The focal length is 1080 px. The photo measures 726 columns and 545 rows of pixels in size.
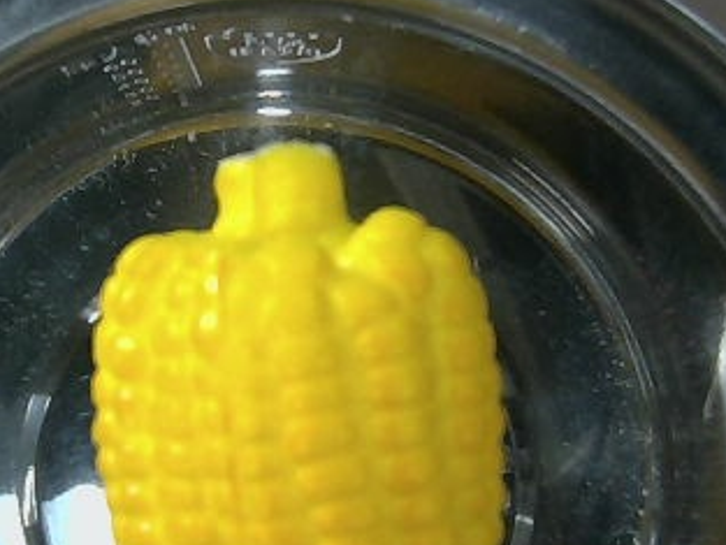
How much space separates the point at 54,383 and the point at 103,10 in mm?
114

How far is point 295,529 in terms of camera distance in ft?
0.366

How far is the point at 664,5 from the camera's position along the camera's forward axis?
19.3cm

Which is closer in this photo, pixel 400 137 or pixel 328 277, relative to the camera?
pixel 328 277

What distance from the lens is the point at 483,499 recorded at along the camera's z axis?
126 mm

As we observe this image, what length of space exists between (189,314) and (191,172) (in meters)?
0.133

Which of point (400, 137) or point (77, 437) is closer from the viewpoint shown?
point (400, 137)

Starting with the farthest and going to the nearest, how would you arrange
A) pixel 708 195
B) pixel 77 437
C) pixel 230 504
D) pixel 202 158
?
pixel 77 437
pixel 202 158
pixel 708 195
pixel 230 504

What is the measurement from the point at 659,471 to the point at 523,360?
41 mm

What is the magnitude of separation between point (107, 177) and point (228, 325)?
13.6cm

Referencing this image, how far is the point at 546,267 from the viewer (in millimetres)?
256

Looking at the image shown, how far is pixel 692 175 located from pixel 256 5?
0.085 m

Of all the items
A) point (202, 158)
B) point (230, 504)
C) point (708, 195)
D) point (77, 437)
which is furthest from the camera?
point (77, 437)

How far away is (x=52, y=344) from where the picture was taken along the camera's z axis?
0.269 metres

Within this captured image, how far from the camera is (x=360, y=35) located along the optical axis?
0.212 m

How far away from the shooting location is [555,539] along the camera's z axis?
27.5 centimetres

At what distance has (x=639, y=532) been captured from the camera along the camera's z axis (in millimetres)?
258

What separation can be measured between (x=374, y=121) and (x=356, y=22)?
3.6cm

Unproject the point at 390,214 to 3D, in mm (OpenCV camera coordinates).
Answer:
(3, -7, 127)

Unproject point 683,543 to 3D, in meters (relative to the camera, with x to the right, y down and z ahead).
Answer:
(0.070, 0.060, 0.247)

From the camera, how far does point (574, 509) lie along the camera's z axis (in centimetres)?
27.2

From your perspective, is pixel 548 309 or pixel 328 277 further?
pixel 548 309

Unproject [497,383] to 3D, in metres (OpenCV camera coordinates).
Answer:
(0.016, 0.013, 0.132)
